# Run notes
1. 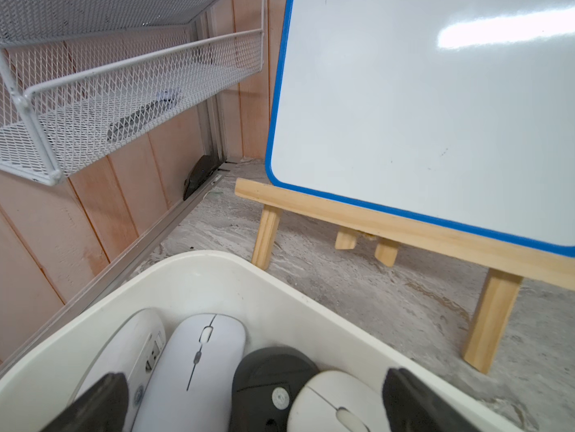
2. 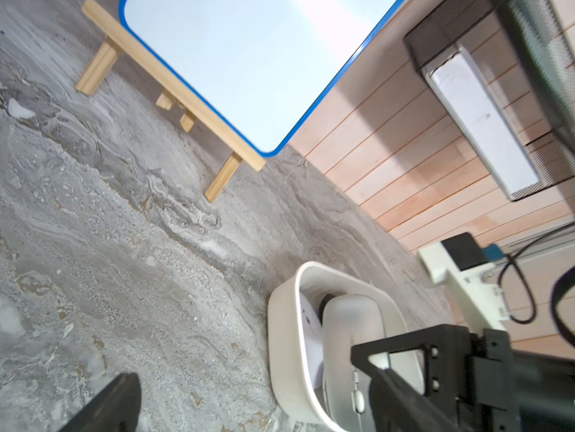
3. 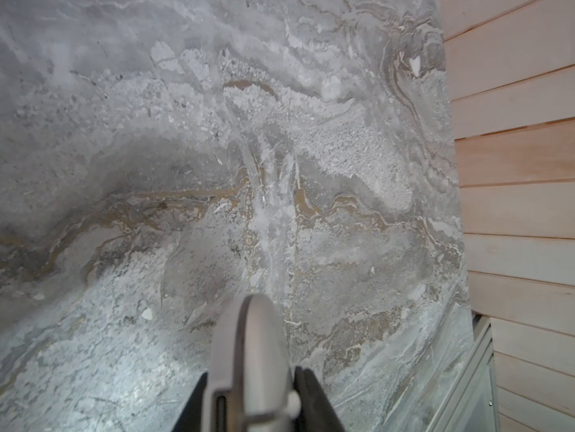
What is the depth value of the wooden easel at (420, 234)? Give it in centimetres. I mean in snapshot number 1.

Close to 17.7 cm.

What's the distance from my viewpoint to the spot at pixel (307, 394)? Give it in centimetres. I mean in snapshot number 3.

Close to 7.2 cm.

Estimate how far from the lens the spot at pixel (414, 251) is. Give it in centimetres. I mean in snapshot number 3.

I'd estimate 31.8 cm.

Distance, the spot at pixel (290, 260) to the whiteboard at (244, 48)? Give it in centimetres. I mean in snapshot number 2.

It's about 26.1 cm.

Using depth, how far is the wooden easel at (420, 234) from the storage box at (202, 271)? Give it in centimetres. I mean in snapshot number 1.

About 14.3 cm.

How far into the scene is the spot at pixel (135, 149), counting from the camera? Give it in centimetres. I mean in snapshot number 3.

12.5 cm, roughly.

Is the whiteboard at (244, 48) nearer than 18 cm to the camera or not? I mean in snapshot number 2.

nope

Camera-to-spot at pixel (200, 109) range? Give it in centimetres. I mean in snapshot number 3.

Estimated at 14.5 cm.

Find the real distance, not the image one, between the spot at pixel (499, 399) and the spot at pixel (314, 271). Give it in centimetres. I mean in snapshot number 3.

Somewhere around 58.5 cm.

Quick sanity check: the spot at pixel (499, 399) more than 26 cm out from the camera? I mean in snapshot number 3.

yep

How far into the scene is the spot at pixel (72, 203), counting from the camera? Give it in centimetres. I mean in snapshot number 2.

The depth is 22.6 cm.

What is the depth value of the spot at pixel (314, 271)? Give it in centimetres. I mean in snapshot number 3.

Looks like 21.4 cm.

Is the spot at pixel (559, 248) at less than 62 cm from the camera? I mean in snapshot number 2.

nope

